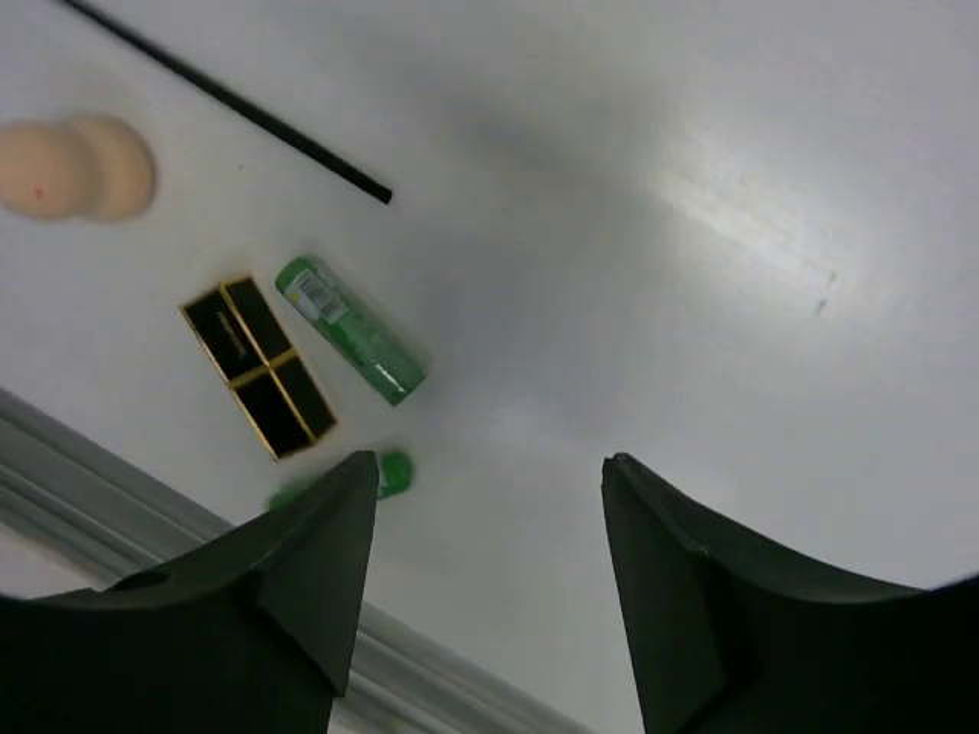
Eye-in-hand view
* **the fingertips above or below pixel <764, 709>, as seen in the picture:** Above.
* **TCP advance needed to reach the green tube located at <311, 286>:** 9cm.
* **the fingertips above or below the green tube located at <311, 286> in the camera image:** Below.
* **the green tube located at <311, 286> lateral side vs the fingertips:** Left.
